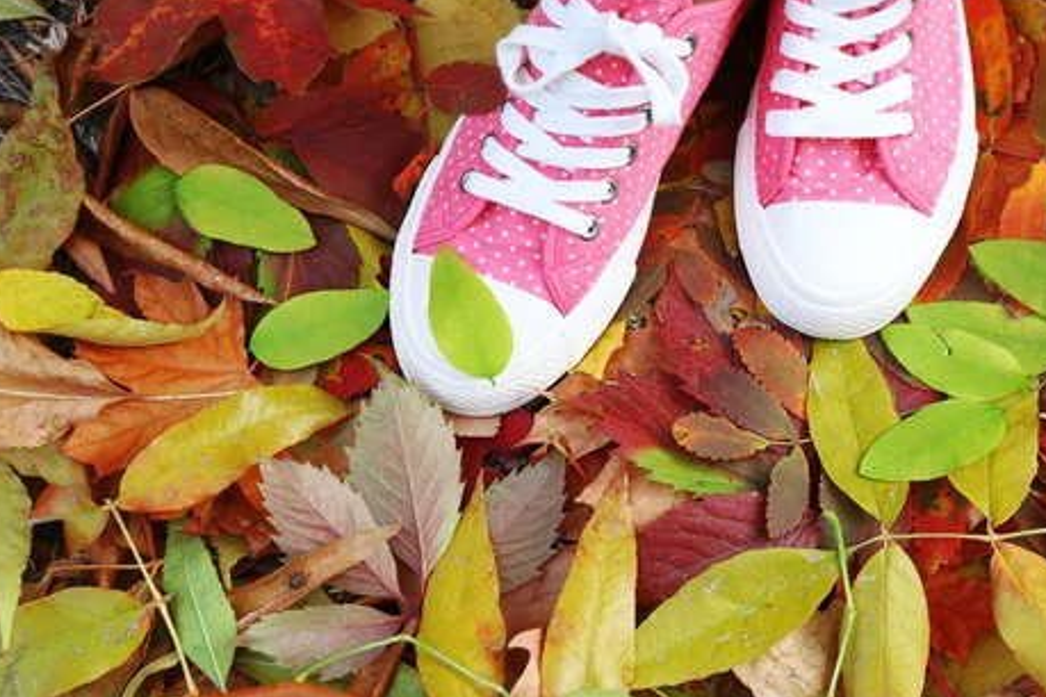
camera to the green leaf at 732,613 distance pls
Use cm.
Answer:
63.6 cm
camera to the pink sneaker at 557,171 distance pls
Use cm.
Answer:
69.8 cm
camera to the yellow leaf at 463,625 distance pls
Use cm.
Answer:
63.9 cm
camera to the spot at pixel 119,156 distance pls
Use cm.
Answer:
73.5 cm
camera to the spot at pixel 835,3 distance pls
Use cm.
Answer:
69.0 cm
